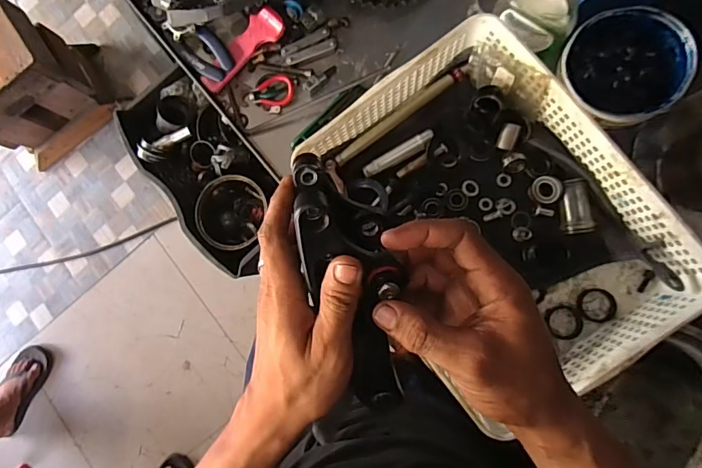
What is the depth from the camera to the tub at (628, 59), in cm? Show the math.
Edge pixels: (558, 66), (698, 66)
True size parallel to the image plane ≈ 13.3 cm
Apparent size = 698 - 558 = 140 px
Focal length ≈ 470 px
Distance from the camera = focal length * true size / apparent size = 470 * 13.3 / 140 = 44.6 cm
